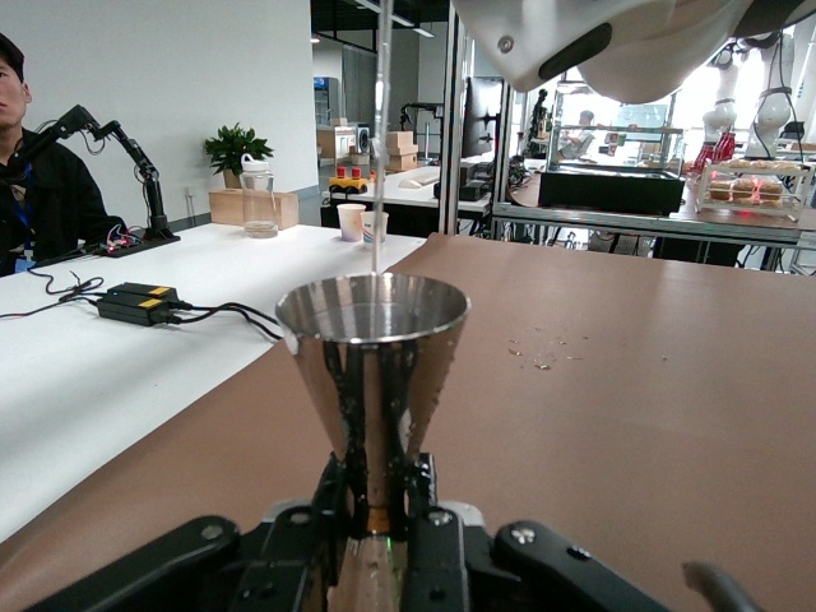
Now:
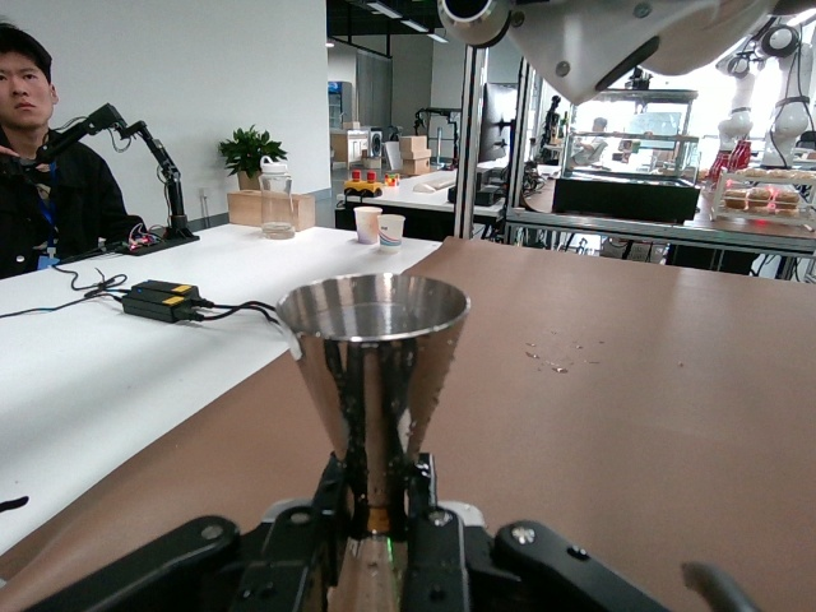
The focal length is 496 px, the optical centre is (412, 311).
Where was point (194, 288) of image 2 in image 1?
[172, 290]
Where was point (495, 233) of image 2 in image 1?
[482, 229]
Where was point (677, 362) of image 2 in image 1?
[661, 356]
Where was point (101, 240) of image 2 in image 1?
[80, 242]
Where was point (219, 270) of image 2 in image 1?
[200, 271]
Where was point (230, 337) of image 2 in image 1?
[207, 339]
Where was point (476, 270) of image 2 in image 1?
[460, 267]
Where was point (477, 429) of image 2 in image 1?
[458, 429]
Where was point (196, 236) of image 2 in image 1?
[177, 236]
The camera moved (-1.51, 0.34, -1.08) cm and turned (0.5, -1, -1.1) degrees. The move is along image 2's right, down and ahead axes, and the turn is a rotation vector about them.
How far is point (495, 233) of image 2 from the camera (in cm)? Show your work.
Same point in image 1: (482, 229)
Lens distortion: small
Corrected for the turn = (482, 229) rotated by (-0.5, 1, 1.1) degrees = (492, 235)
Disparity in x = 492 − 495 = -3 px, too small to triangulate
Depth by eye ≈ 191.6 cm
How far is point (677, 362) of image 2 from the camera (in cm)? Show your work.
Same point in image 1: (661, 356)
Lens distortion: small
Corrected for the turn = (661, 356) rotated by (-0.5, 1, 1.1) degrees = (671, 366)
Disparity in x = 671 − 677 = -6 px, too small to triangulate
Depth by eye ≈ 69.5 cm
